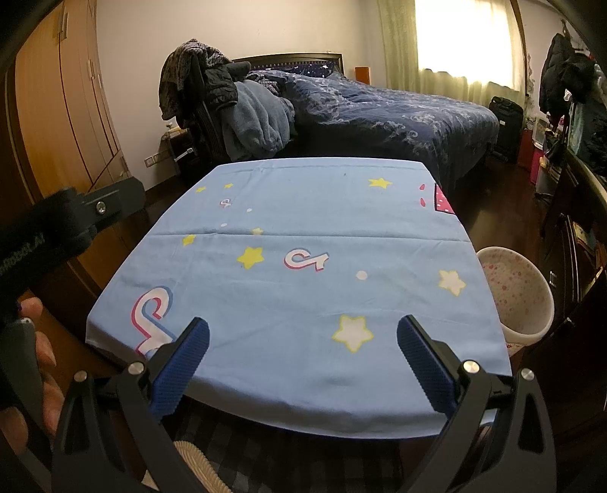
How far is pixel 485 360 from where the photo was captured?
159 mm

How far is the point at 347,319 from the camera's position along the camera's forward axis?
0.224 metres

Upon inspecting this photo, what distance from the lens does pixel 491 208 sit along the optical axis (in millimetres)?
1179

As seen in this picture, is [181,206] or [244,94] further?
[244,94]

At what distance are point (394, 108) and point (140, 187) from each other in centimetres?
98.5

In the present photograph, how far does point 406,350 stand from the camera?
9.6cm

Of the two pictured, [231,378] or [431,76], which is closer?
[231,378]

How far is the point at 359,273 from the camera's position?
267 millimetres

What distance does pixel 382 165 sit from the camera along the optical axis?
1.636 feet

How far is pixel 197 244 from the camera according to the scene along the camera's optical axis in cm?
34.6

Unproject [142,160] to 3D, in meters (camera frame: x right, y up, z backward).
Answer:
(-1.537, 0.872, -1.696)

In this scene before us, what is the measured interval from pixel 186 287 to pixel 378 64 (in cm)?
390.0

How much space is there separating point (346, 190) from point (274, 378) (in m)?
0.342

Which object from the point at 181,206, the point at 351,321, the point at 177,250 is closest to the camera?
the point at 351,321

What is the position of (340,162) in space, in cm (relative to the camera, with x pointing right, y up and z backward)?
(8.7, 21.7, -53.0)

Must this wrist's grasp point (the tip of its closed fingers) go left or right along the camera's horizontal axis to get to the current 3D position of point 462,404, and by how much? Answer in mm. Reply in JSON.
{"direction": "right", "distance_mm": 45}

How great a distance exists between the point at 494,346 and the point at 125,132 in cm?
254.7

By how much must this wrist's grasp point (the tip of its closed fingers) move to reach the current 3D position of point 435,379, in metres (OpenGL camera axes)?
(0.048, -0.011, 0.062)

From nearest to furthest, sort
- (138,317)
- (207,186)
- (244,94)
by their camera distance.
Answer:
1. (138,317)
2. (207,186)
3. (244,94)

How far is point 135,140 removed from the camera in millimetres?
1552

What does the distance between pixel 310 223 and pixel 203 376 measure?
0.254 metres

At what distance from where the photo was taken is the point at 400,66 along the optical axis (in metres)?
2.367

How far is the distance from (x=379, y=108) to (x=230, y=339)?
3.161 ft

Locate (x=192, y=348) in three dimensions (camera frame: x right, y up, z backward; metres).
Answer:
(-0.050, -0.043, -0.089)

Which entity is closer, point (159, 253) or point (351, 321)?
point (351, 321)

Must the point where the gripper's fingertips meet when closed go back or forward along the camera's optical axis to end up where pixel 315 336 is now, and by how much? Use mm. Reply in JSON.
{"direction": "forward", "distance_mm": 86}

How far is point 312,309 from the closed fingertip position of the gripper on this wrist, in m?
0.112
